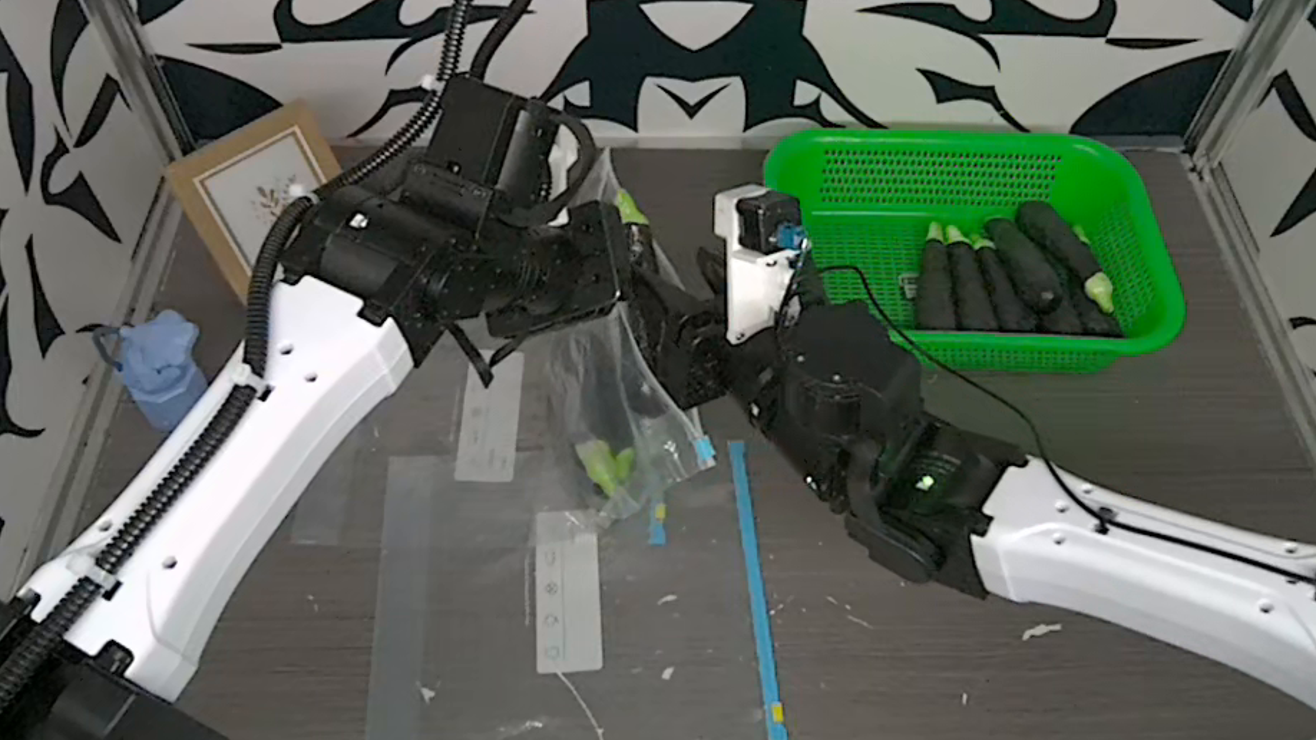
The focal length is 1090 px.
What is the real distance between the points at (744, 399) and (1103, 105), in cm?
77.9
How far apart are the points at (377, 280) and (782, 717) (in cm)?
53.5
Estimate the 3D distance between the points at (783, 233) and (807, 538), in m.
0.402
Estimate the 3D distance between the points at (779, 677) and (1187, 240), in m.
0.693
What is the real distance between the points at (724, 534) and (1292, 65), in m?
0.773
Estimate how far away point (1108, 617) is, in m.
0.539
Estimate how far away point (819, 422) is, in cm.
58.9
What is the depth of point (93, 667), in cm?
40.8
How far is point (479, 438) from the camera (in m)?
1.001
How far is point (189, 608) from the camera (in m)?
0.435
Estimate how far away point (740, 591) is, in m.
0.906
